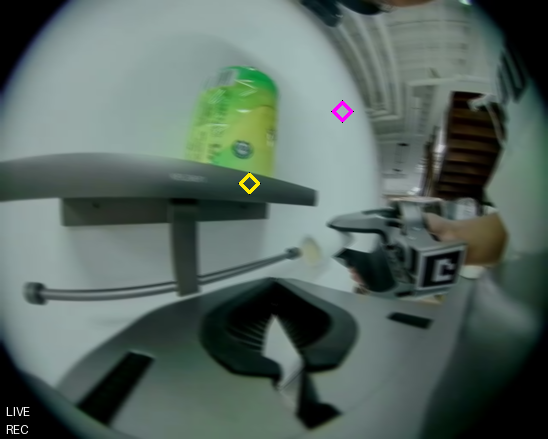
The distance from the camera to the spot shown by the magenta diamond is 46.1cm.
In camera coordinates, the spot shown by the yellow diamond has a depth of 8.4cm.
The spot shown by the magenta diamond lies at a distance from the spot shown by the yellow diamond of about 70.4cm.
